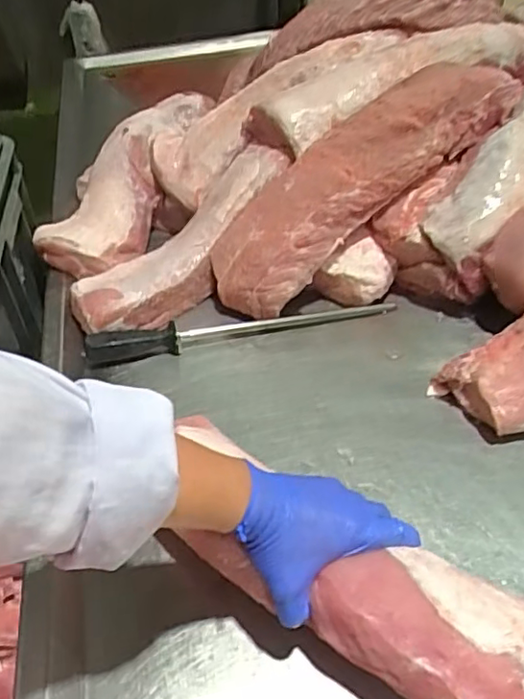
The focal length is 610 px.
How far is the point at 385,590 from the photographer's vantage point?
1.490ft

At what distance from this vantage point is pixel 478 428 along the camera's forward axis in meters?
0.692

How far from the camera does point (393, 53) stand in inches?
35.82

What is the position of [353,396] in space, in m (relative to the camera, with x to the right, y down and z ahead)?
(0.109, 0.055, 0.728)

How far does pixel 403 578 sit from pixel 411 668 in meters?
0.063

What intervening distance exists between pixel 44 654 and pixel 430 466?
0.411m

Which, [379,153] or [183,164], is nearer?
[379,153]

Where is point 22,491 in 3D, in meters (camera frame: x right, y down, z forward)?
(-0.130, 0.077, 0.327)

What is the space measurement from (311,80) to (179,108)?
25.7 centimetres

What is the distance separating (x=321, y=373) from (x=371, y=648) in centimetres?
37.1

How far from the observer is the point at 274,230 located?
818 millimetres

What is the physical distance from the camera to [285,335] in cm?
82.0

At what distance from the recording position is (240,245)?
2.729 ft

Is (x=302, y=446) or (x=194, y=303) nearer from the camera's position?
(x=302, y=446)

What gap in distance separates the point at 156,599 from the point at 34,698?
0.124 m

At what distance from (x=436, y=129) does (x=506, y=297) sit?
24.3 centimetres

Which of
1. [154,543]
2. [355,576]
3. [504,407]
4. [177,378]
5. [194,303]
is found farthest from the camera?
[194,303]

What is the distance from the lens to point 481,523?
0.594 metres

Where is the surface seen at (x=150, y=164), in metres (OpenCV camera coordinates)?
(-0.183, -0.302, 1.005)

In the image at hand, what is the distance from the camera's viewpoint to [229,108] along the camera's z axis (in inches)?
39.08

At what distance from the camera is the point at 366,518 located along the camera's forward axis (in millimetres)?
487

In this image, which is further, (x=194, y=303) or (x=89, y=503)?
(x=194, y=303)

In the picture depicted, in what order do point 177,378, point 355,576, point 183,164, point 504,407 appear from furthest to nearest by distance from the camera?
point 183,164, point 177,378, point 504,407, point 355,576
